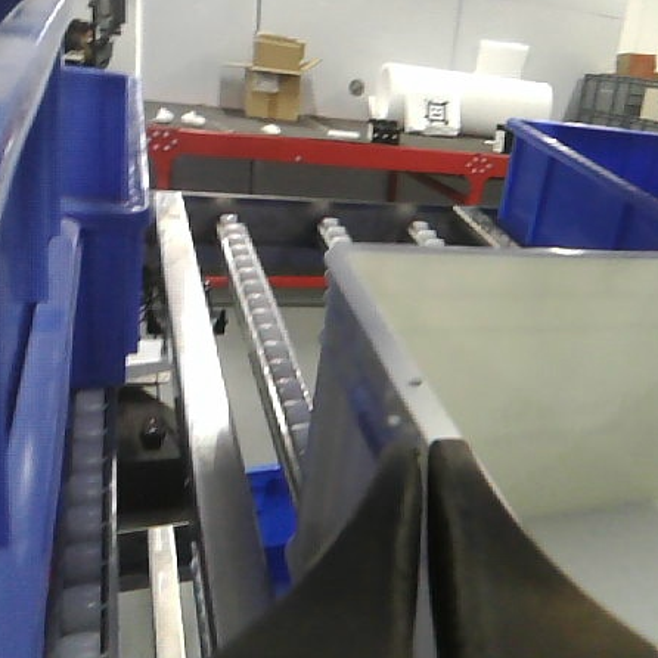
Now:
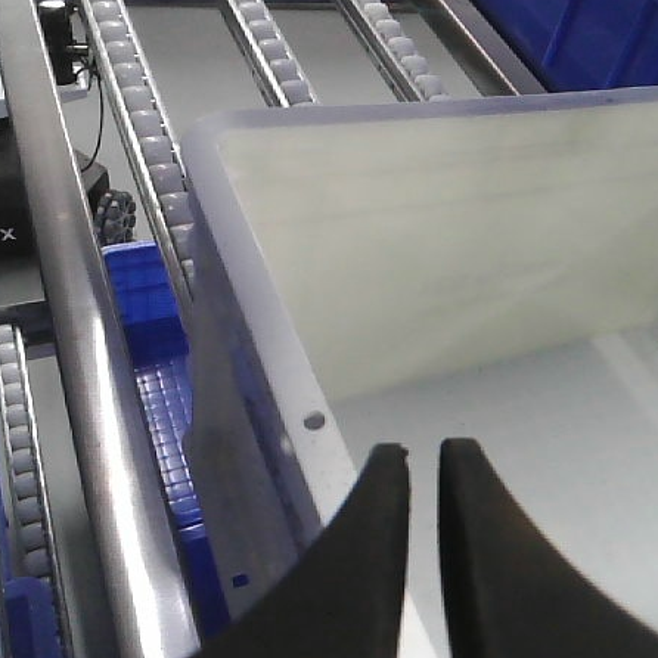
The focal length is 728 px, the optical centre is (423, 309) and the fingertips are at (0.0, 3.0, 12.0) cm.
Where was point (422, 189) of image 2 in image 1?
[489, 315]
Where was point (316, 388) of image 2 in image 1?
[416, 369]
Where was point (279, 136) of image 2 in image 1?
[387, 259]
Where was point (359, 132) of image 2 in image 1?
[441, 262]
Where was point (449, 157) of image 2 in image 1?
[509, 288]
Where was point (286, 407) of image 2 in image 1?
[396, 377]
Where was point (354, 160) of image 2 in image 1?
[438, 284]
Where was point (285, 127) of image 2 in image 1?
[391, 253]
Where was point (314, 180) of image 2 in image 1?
[410, 297]
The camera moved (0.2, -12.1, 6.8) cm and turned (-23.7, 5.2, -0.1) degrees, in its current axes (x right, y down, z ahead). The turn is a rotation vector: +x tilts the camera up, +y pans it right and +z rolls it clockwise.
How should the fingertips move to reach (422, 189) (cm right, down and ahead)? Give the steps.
Match in image 1: (489, 315)
Lens distortion: small
Corrected for the turn = (489, 315) rotated by (23.7, -5.2, 0.1) degrees = (425, -3)
Parallax in y = -3 - 189 = -192 px
Pixels from centre = -3 - 309 = -312 px
Depth = (focal length * move down - pixels from centre * move ahead) / parallax = (728 * (-12.1) - (-312) * 6.8) / (-192) = (-8808.8 - (-2121.6)) / (-192) = -6687.2 / (-192) = 34.8 cm
Right of the camera = (x - centre x) * depth / focal length = (422 - 423) * 34.8 / 728 = 0.0 cm
Down from the camera = (y - centre y) * depth / focal length = (189 - 309) * 34.8 / 728 = -5.7 cm
From the fingertips = (right, down, depth) - fingertips = (0.0, -5.7, 34.8) - (0.0, 3.0, 12.0) = (0.0, -8.7, 22.8) cm
Between the fingers? no
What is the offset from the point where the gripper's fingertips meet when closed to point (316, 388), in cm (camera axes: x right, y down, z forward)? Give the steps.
Match in image 1: (416, 369)
Lens distortion: small
Corrected for the turn = (416, 369) rotated by (23.7, -5.2, 0.1) degrees = (347, 58)
Parallax in y = 58 - 388 = -330 px
Pixels from centre = 58 - 309 = -251 px
Depth = (focal length * move down - pixels from centre * move ahead) / parallax = (728 * (-12.1) - (-251) * 6.8) / (-330) = (-8808.8 - (-1706.8)) / (-330) = -7102 / (-330) = 21.5 cm
Right of the camera = (x - centre x) * depth / focal length = (316 - 423) * 21.5 / 728 = -3.2 cm
Down from the camera = (y - centre y) * depth / focal length = (388 - 309) * 21.5 / 728 = 2.3 cm
From the fingertips = (right, down, depth) - fingertips = (-3.2, 2.3, 21.5) - (0.0, 3.0, 12.0) = (-3.2, -0.7, 9.5) cm
Between the fingers? no
